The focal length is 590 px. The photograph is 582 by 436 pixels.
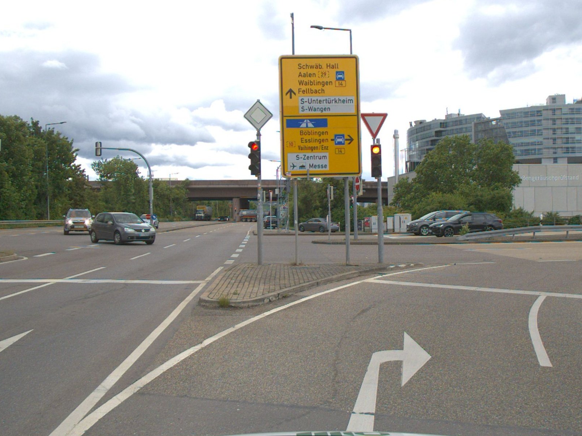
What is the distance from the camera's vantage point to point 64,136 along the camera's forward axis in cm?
6958

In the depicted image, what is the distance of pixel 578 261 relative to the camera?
17963mm

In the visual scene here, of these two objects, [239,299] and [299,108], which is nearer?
[239,299]

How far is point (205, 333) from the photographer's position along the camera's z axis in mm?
7665

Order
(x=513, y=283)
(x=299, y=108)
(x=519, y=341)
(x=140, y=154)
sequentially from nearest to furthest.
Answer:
(x=519, y=341) < (x=513, y=283) < (x=299, y=108) < (x=140, y=154)

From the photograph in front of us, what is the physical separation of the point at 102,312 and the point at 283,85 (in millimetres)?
9041

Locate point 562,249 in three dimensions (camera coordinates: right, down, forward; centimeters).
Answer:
(1099, 121, 2343)

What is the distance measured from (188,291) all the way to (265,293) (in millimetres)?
1987

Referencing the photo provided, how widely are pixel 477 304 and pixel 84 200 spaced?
7640 cm

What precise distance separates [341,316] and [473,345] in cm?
241

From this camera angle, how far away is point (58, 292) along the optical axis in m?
11.4

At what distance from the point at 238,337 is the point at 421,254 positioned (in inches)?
605

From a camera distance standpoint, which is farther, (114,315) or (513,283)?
(513,283)

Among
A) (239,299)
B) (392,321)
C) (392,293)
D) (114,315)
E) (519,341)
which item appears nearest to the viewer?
(519,341)

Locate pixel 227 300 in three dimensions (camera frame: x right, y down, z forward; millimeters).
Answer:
(-1016, 1254, 9396)

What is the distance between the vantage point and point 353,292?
11.3 meters

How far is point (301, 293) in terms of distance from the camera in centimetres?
1119

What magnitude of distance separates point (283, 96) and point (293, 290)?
709 cm

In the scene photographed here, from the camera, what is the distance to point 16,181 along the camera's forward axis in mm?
57902

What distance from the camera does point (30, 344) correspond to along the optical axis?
276 inches

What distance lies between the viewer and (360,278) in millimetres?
13444

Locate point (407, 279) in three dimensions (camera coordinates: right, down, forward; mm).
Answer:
(2657, 1335, 13320)

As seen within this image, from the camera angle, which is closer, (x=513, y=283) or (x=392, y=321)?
(x=392, y=321)
